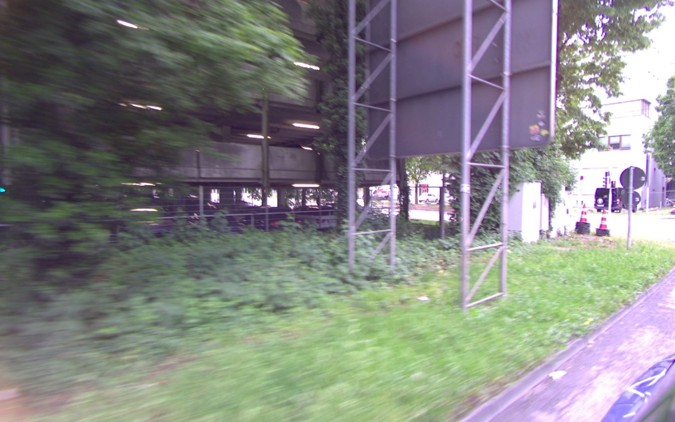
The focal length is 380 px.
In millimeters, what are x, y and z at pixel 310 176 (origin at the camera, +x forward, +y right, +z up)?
(15577, -1110, 1371)

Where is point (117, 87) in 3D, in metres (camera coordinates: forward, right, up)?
(4.11, -2.41, 1.30)

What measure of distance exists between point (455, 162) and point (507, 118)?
508 cm

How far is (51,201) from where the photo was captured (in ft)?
12.8

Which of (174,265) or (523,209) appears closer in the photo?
(174,265)

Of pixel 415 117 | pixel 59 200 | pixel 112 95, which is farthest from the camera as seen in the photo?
pixel 415 117

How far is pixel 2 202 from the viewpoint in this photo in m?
3.32

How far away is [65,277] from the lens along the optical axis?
7.16 metres

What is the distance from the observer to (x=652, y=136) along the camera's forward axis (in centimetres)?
4040

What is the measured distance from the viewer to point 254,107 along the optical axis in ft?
17.4

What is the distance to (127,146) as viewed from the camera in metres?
4.24

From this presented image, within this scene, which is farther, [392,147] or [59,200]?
[392,147]

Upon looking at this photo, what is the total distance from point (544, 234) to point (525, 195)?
201cm

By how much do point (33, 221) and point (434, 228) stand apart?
12816 millimetres

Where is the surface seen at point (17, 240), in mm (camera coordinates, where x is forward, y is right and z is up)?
(3853, -3251, -286)

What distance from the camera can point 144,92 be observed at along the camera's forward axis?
13.2 feet

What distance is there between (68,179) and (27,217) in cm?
48

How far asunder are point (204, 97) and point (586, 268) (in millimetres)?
6802

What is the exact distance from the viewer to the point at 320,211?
1619cm

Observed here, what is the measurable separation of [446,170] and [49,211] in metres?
8.59

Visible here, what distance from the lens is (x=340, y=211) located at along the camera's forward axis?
40.2 ft

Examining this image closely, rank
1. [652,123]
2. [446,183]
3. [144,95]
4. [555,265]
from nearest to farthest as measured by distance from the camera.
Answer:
[144,95] < [555,265] < [446,183] < [652,123]

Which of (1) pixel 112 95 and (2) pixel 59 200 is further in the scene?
(1) pixel 112 95
